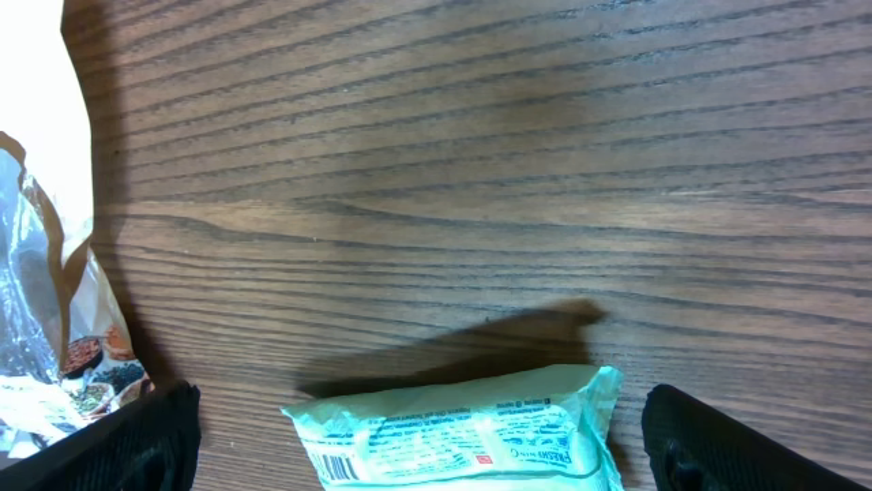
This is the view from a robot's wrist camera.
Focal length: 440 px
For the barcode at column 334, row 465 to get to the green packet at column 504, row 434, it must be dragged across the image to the right.
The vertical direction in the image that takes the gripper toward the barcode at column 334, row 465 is down.
